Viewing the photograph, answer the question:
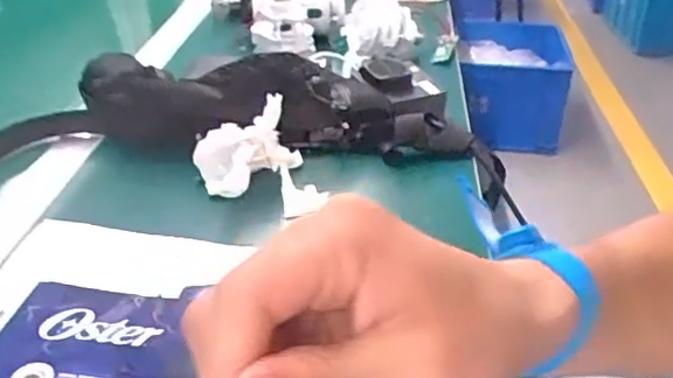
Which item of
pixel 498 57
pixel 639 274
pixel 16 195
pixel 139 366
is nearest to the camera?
pixel 639 274

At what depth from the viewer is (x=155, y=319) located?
1.346ft

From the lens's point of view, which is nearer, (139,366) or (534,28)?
(139,366)

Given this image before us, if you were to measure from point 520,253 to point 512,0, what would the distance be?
2.348m

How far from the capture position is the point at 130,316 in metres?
0.413

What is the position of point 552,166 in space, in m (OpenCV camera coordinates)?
(0.750, -0.079, 2.331)

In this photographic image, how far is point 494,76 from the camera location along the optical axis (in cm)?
197.9

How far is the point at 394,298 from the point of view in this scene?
0.181 m

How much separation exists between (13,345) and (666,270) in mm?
345

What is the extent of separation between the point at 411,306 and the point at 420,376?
1.8 centimetres

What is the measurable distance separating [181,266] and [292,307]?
1.059 ft

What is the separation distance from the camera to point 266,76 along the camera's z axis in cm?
59.7

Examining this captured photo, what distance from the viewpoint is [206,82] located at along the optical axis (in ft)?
1.878

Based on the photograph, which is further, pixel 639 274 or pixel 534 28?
pixel 534 28

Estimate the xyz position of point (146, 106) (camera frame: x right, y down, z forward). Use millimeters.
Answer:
(-159, -69, 563)

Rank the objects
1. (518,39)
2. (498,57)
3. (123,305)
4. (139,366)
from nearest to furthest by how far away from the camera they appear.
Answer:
(139,366) → (123,305) → (498,57) → (518,39)

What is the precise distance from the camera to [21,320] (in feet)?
1.319

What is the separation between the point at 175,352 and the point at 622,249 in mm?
249

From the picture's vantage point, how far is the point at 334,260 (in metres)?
0.179

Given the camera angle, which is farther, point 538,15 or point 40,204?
point 538,15

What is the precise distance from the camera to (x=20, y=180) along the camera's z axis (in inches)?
21.97

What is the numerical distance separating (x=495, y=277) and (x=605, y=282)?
80mm

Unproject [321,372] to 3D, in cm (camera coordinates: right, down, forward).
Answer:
(-0.4, 4.5, 16.3)
